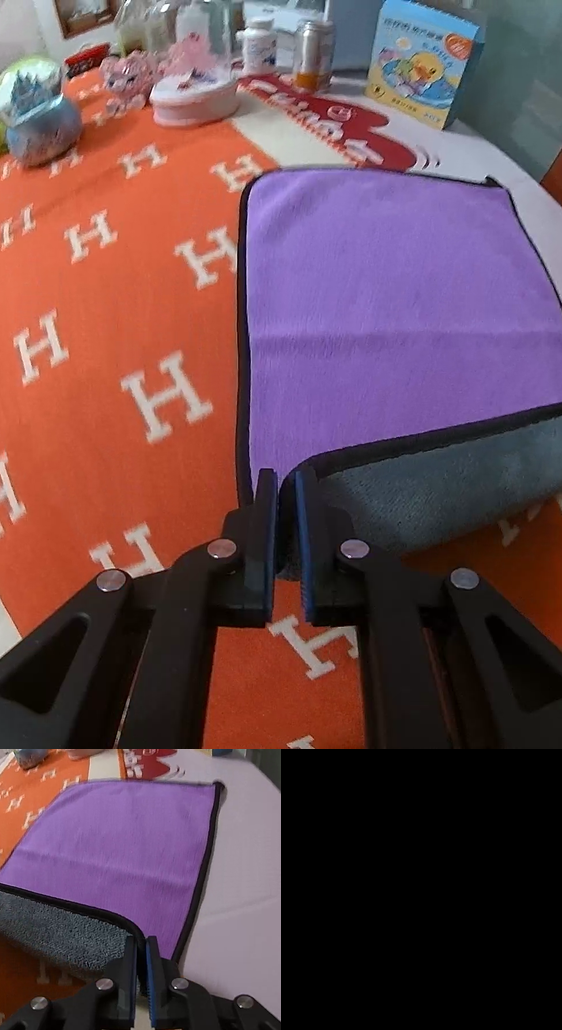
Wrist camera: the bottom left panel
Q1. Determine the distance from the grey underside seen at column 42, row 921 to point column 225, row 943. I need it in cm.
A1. Somewhere around 16 centimeters.

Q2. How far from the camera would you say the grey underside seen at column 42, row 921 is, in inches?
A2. 6 inches, roughly.

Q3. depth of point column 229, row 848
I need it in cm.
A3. About 24 centimeters from the camera.

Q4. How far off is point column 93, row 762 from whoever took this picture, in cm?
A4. That's 42 centimeters.

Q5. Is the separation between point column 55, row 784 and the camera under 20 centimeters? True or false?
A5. false

